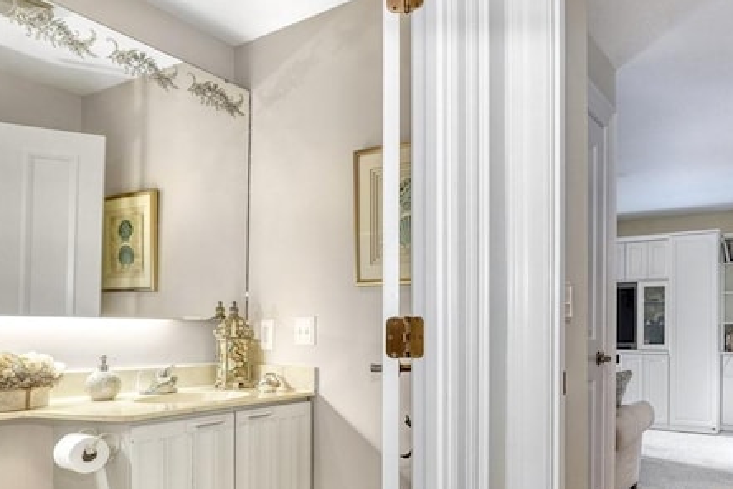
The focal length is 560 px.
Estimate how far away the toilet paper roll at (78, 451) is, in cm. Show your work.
Opposite edges: (52, 453), (111, 453)
Real size: about 19.6 cm
Size in pixels = 111 - 52 = 59 px
Depth = focal length * real size / size in pixels = 560 * 19.6 / 59 = 186.0 cm
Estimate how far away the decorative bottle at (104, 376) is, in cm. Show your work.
Opposite edges: (103, 355), (103, 401)
Real size: about 18.2 cm
Size in pixels = 401 - 355 = 46 px
Depth = focal length * real size / size in pixels = 560 * 18.2 / 46 = 221.6 cm
